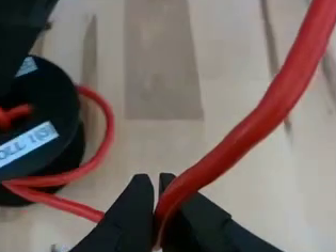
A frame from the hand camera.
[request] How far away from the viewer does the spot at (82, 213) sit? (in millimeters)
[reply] The depth is 159mm.
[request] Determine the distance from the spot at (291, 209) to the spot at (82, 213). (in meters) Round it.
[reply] About 0.10m.
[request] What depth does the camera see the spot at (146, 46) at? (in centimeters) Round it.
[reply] 22cm.
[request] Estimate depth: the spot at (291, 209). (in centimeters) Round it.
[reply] I'd estimate 18cm.
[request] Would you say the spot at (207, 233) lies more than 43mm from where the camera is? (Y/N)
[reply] Y
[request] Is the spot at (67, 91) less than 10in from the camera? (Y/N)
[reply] Y
